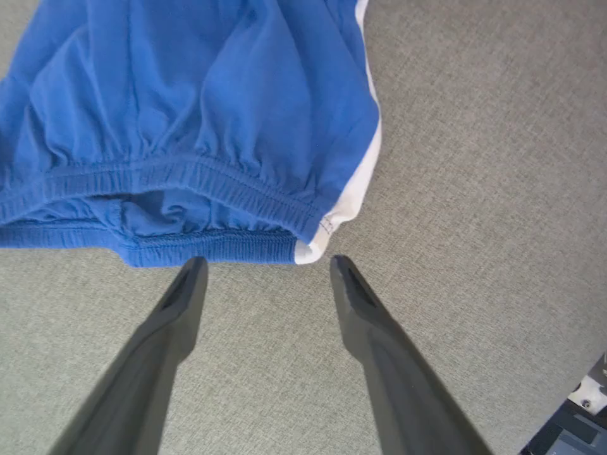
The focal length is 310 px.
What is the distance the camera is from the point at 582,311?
194 mm

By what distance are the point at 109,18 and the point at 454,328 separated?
23.1 cm

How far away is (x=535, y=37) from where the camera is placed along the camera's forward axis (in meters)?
0.16

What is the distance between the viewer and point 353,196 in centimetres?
14.9

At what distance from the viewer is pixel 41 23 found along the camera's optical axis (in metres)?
0.14

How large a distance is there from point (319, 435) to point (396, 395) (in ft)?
0.51

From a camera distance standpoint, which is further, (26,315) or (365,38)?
(26,315)

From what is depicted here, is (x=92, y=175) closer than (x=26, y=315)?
Yes

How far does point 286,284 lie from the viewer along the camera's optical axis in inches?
6.94

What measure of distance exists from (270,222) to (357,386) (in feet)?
0.38

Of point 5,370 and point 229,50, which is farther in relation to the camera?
point 5,370

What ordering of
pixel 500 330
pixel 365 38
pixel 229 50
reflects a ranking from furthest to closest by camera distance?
1. pixel 500 330
2. pixel 365 38
3. pixel 229 50

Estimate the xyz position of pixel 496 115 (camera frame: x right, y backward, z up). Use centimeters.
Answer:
(10.1, -16.6, 5.9)

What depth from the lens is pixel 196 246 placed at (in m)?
0.15

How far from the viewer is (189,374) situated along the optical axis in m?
0.18

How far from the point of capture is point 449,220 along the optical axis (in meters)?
0.17

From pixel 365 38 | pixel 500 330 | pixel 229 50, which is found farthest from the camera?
pixel 500 330

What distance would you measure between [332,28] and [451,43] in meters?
0.07

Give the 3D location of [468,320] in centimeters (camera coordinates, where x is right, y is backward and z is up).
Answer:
(9.3, -18.3, -5.3)

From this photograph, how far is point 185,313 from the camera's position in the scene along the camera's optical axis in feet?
0.27

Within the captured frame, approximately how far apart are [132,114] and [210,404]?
0.550 ft

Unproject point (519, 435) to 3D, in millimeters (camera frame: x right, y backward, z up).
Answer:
(141, -208, -136)

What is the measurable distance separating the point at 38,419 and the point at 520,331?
1.030ft
